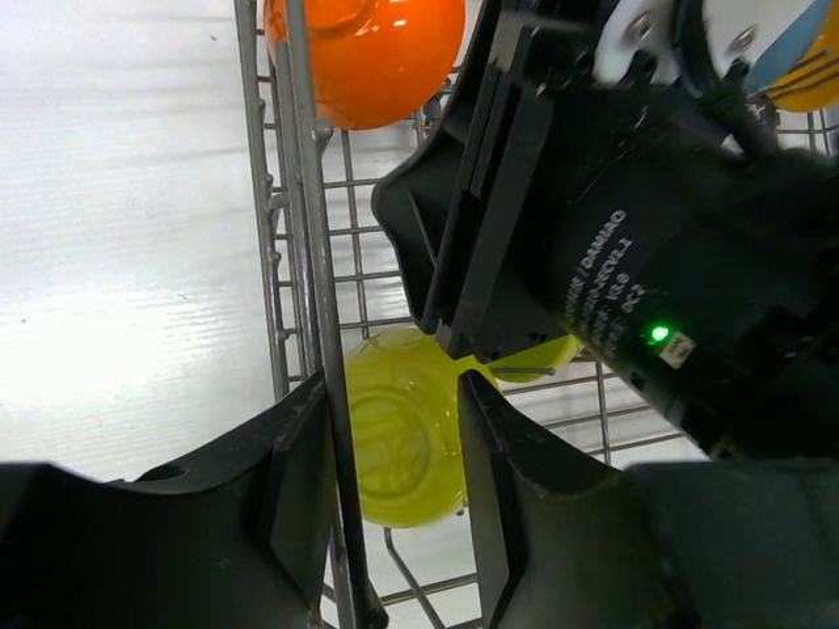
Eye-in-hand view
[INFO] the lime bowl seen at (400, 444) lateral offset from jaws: left: 0.005 m
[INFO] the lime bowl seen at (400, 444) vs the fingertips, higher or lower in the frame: lower
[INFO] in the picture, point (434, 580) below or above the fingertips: below
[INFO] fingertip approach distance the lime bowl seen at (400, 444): 0.028 m
